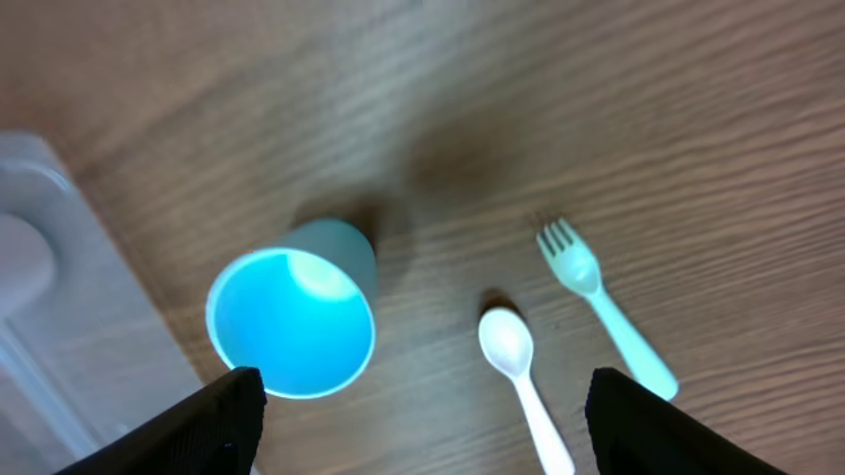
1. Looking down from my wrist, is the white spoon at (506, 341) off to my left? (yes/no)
no
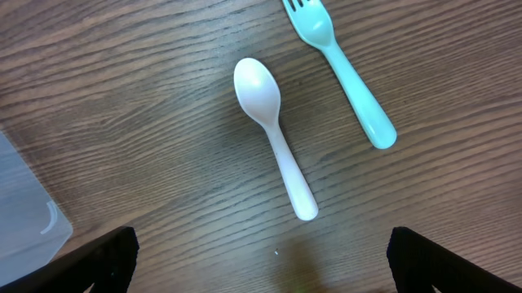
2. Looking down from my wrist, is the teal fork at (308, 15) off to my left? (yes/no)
no
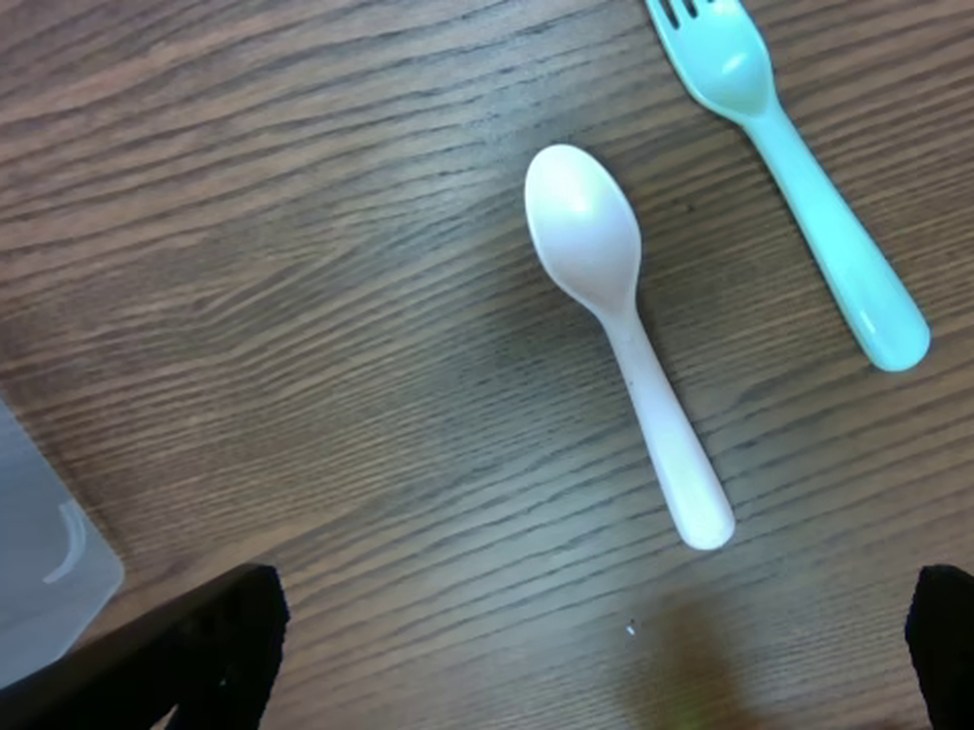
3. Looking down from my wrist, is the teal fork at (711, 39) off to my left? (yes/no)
no
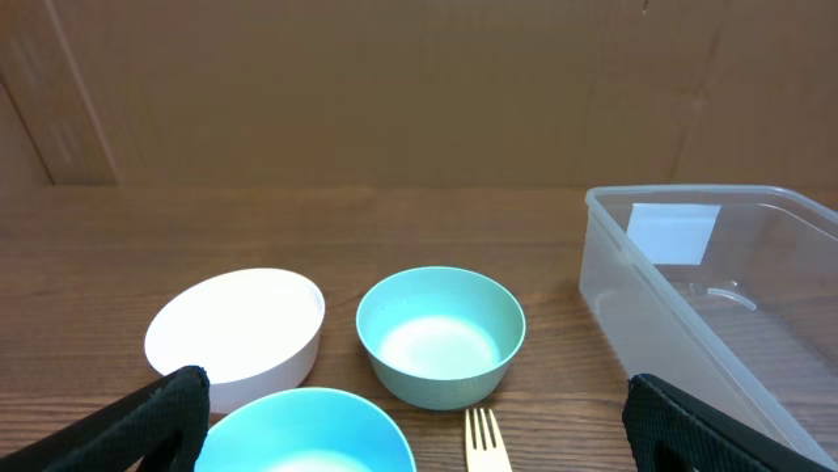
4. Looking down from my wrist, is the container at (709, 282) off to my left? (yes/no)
no
